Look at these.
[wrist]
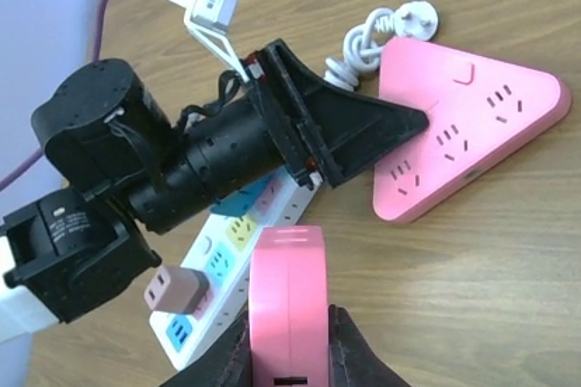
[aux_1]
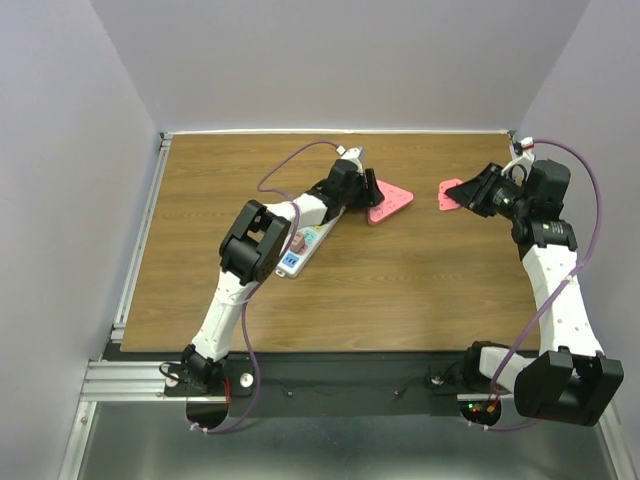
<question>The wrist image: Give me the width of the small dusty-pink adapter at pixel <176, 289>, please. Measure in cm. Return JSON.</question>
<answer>{"value_cm": 5.2}</answer>
